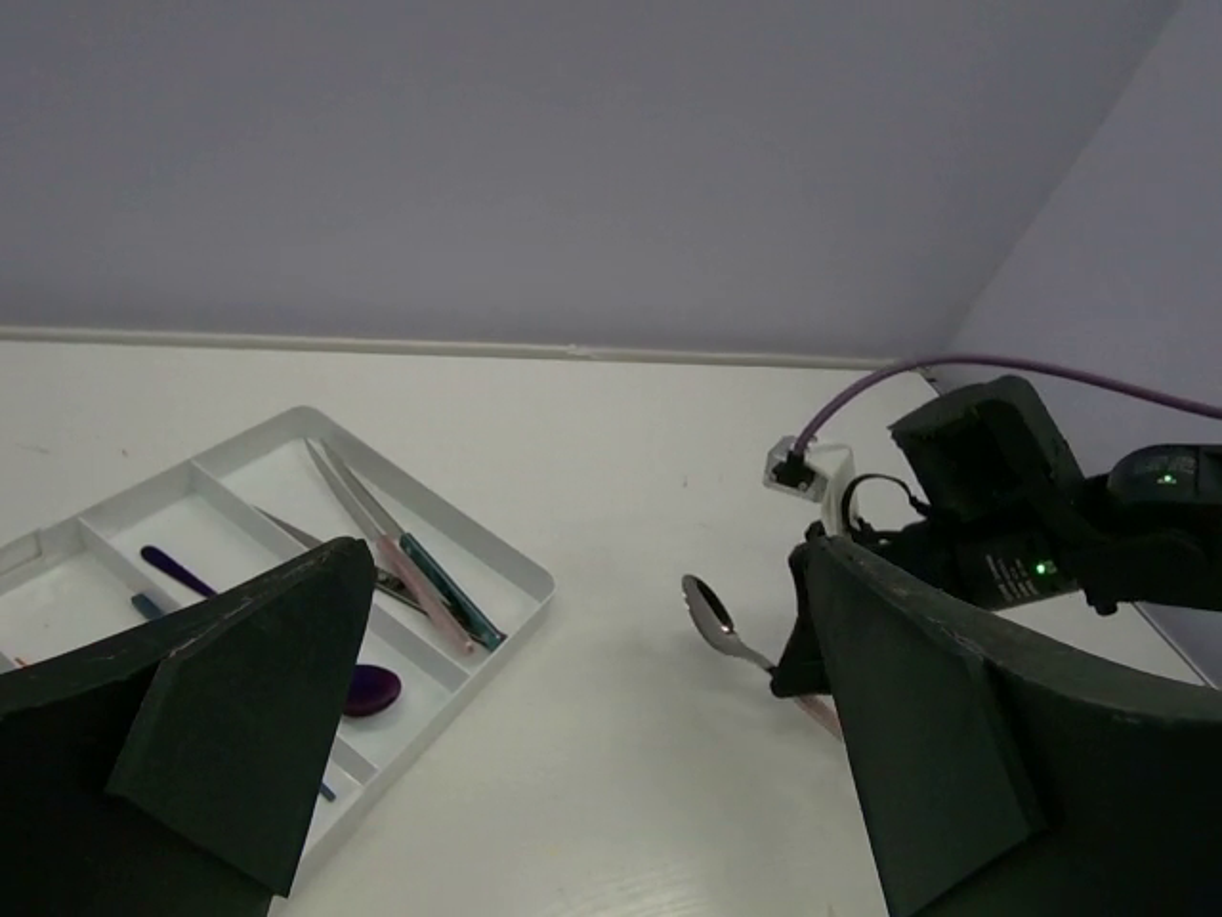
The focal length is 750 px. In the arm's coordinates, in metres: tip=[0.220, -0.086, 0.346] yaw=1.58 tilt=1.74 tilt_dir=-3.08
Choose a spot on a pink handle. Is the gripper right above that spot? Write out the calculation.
Pink handle: at (426, 593)
Going straight down, the gripper lands: below the image
Gap right in the image ≈ -0.045 m
Gap up in the image ≈ 0.236 m
Image right, in the arm's axes = (cos(yaw), sin(yaw)) = (cos(1.58), sin(1.58)) = (-0.009, 1.000)
Image up, in the arm's axes = (-sin(yaw), cos(yaw)) = (-1.000, -0.009)
Move = gap right × image right + gap up × image up = -0.045 × (-0.009, 1.000) + 0.236 × (-1.000, -0.009) = (-0.236, -0.047) m
Goal = tip + move = (0.220, -0.086) + (-0.236, -0.047) = (-0.016, -0.133) m
Distance to move = √((-0.236)² + (-0.047)²) = 0.241 m
Lined up (within 0.02 m)? 0.241 ≥ 0.02, so no
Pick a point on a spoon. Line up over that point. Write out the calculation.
Spoon: at (711, 616)
Going straight down, the gripper lands: below the image
Gap right in the image ≈ 0.152 m
Gap up in the image ≈ 0.231 m
Image right, in the arm's axes = (cos(yaw), sin(yaw)) = (cos(1.58), sin(1.58)) = (-0.009, 1.000)
Image up, in the arm's axes = (-sin(yaw), cos(yaw)) = (-1.000, -0.009)
Move = gap right × image right + gap up × image up = 0.152 × (-0.009, 1.000) + 0.231 × (-1.000, -0.009) = (-0.232, 0.150) m
Goal = tip + move = (0.220, -0.086) + (-0.232, 0.150) = (-0.012, 0.064) m
Distance to move = √((-0.232)² + 0.150²) = 0.276 m
Lined up before moving (within 0.02 m)? 0.276 ≥ 0.02, so no
